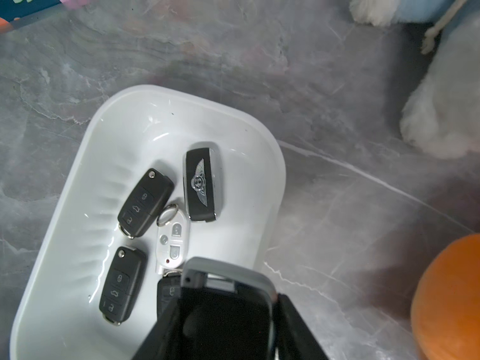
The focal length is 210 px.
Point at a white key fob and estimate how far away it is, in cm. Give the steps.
Position in the image: (174, 231)
Edge pixels: (157, 238), (188, 240)
Apparent span = sqrt((188 - 157)**2 + (240 - 238)**2) = 31 px
Real span ~ 3.0 cm
Depth = focal length * real span / apparent span = 210 * 3.0 / 31 = 20.3 cm
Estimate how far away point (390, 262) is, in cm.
18.6
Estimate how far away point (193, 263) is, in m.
0.090
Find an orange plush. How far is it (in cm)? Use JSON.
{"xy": [464, 314], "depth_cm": 11.7}
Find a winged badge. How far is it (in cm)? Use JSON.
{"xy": [197, 181], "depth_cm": 19.8}
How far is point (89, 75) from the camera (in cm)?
26.0
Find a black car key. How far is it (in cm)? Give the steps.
Position in the image: (144, 204)
Edge pixels: (124, 233), (164, 175)
Apparent span = sqrt((164 - 124)**2 + (233 - 175)**2) = 70 px
Real span ~ 6.7 cm
Depth = focal length * real span / apparent span = 210 * 6.7 / 70 = 20.1 cm
